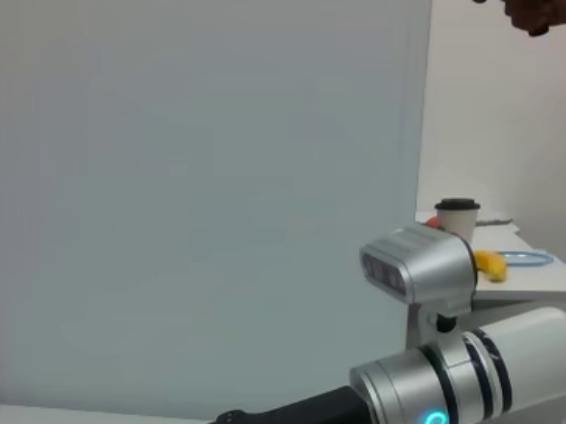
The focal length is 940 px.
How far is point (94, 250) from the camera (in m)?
0.872
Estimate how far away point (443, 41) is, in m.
2.419
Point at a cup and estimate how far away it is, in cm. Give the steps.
Pixel: (456, 213)
Opposite edges: (437, 213), (477, 222)
Size in pixels = sqrt((477 - 437)^2 + (222 - 213)^2) = 41 px
True size ≈ 8.5 cm
Distance from the camera = focal length * true size / size in pixels = 940 * 8.5 / 41 = 194.9 cm
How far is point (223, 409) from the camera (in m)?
0.883
